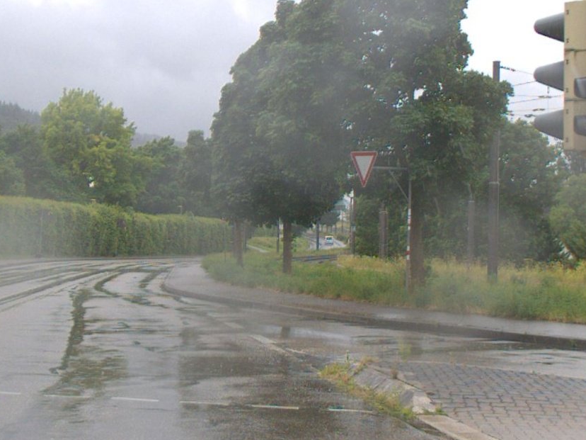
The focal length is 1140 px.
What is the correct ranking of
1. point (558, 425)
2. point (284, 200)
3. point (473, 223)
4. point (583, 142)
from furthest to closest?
point (473, 223)
point (284, 200)
point (558, 425)
point (583, 142)

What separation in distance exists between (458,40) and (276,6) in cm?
1155

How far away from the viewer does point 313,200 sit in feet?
122

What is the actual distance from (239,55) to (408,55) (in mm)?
13015

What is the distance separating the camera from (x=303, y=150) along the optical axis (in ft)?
91.5

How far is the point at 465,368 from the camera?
13.0 meters

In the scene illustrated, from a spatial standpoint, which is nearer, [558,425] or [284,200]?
[558,425]

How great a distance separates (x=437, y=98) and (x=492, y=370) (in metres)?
14.6

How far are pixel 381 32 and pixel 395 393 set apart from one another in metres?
16.4

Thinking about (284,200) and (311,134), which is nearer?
(311,134)

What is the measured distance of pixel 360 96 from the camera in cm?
2687

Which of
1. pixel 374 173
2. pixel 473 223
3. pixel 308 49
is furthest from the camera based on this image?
pixel 473 223

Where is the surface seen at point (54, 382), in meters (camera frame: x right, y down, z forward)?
(-2.55, 1.66, 12.06)

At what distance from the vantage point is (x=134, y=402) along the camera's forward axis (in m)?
10.6

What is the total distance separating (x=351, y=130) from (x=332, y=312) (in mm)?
4404

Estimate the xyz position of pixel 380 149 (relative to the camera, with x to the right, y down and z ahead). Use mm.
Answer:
(1897, -1475, 25474)

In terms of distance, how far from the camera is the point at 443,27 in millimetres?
26447

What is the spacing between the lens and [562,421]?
10329mm

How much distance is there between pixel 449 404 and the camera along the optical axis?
1083 centimetres

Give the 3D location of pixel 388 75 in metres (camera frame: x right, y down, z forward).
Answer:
(2.14, -3.11, 26.21)

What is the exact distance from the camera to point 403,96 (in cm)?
2953

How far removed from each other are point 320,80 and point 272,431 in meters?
18.4

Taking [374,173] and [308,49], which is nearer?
[374,173]
